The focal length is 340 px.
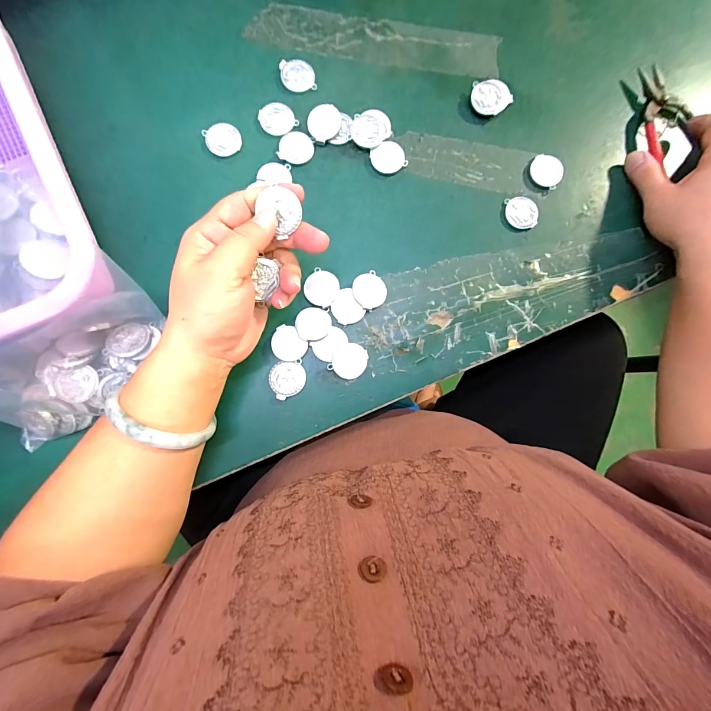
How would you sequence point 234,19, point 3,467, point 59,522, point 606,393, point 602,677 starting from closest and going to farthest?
point 602,677, point 59,522, point 3,467, point 234,19, point 606,393

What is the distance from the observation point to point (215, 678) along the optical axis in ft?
0.44

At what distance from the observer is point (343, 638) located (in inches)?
5.79

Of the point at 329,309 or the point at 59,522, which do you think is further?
the point at 329,309

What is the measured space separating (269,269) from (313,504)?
15.6cm

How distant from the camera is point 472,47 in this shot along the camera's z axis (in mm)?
320

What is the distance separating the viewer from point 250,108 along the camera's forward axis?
0.985ft

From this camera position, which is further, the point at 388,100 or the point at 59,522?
the point at 388,100

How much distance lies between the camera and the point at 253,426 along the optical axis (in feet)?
0.91

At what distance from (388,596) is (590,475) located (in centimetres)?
15.3

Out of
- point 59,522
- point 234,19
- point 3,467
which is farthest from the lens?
point 234,19

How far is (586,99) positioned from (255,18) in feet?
1.04

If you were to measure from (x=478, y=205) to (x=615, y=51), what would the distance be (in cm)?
21.3

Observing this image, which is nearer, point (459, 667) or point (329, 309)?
point (459, 667)

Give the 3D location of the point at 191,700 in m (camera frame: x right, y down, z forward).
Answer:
(-0.063, 0.133, 0.131)

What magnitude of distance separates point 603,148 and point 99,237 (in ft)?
1.47

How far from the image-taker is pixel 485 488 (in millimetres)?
202

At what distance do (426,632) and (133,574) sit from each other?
17.2 cm

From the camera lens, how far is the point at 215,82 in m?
0.30

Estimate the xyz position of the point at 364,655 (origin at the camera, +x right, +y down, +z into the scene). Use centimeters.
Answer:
(0.4, 12.7, 14.3)

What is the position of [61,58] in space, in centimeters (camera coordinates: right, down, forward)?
(-25.4, -25.6, 29.3)

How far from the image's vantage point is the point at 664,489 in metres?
0.23

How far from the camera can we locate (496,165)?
31.2 cm
